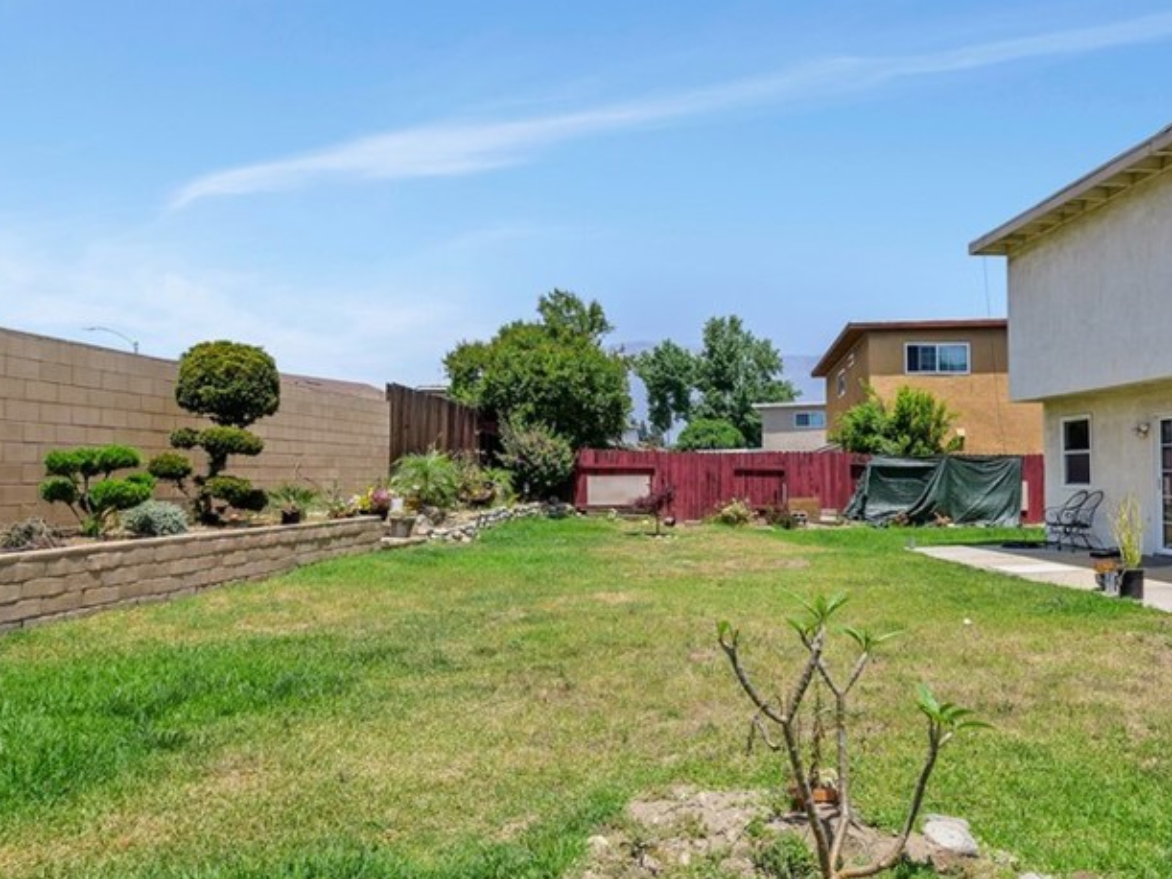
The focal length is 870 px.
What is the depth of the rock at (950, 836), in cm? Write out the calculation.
Edges: (921, 832), (977, 841)
Actual size ≈ 17.8 cm
Apparent size = √((977 - 921)² + (841 - 832)²) = 57 px
Depth = focal length · actual size / apparent size = 870 · 17.8 / 57 = 271.7 cm
